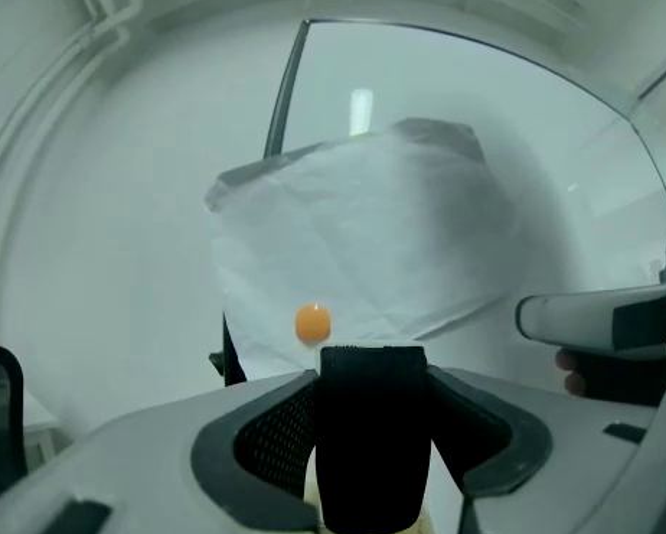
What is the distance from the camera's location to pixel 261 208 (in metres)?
0.203

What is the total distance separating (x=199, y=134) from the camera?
24.4 centimetres

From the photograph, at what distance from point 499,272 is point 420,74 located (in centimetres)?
32.0

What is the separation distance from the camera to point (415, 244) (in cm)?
18.7

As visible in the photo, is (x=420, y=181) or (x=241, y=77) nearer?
(x=420, y=181)

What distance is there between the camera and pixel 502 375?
0.158m

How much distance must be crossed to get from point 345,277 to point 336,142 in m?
0.145

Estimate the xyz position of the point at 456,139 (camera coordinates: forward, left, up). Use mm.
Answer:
(192, -130, 141)

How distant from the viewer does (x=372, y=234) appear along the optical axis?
7.62 inches

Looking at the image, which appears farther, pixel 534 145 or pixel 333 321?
pixel 534 145

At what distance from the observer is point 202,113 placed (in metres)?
0.255

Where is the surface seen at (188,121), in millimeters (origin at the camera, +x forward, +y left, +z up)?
(254, 212, 202)

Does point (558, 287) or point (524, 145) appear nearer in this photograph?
point (558, 287)

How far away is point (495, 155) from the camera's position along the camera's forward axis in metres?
0.209

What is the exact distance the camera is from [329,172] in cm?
20.7

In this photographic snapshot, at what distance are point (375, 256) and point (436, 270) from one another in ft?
0.185

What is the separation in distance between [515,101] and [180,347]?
0.581 meters

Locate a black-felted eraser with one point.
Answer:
(372, 449)
